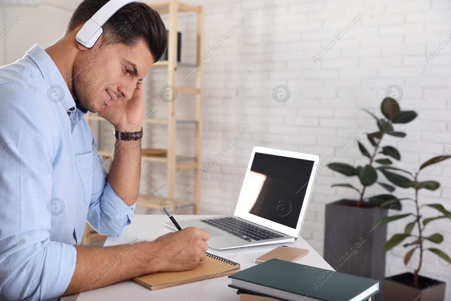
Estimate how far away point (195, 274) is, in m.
0.913
